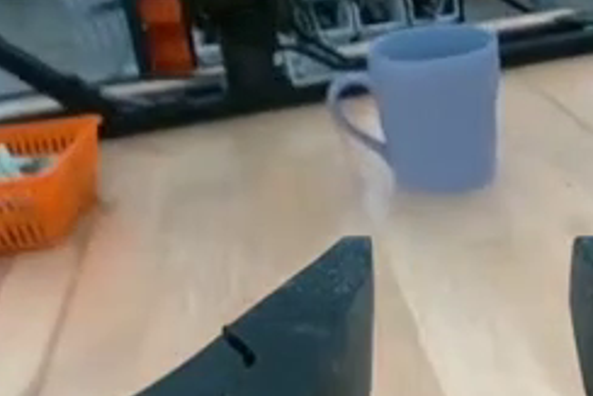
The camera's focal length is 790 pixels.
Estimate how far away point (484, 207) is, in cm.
50.9
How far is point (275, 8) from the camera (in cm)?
71.3
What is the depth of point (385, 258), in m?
0.47
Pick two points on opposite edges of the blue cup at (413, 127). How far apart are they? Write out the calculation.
True span ≈ 11.1 cm
Opposite edges: (413, 30), (413, 188)
Apparent span = 188 - 30 = 158 px
